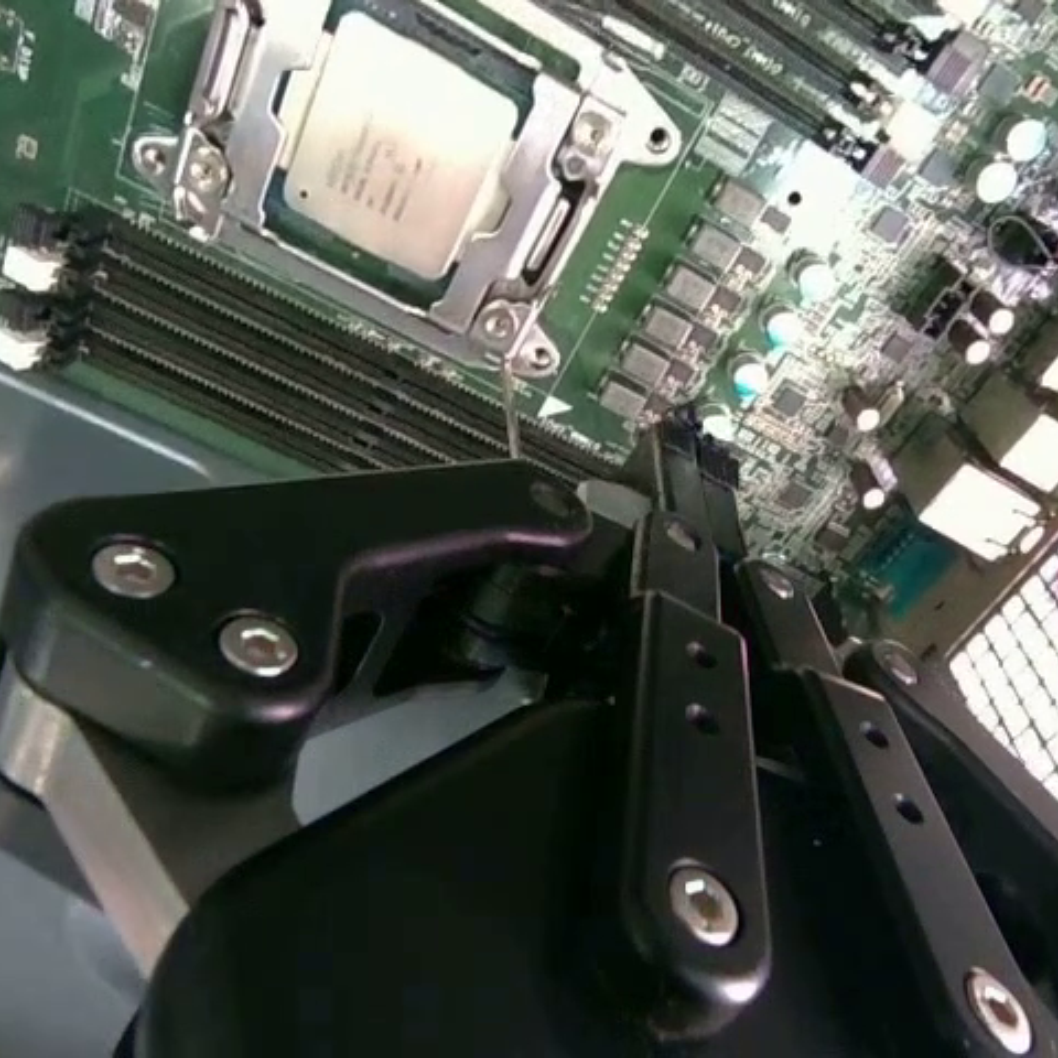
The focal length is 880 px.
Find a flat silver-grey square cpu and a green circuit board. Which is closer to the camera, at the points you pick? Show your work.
Flat silver-grey square cpu: at (406, 137), depth ≈ 17.9 cm
Green circuit board: at (792, 287), depth ≈ 20.0 cm
Depths: 17.9 < 20.0
Answer: flat silver-grey square cpu
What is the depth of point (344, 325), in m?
0.207
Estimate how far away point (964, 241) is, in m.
0.195
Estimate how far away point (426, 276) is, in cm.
19.4
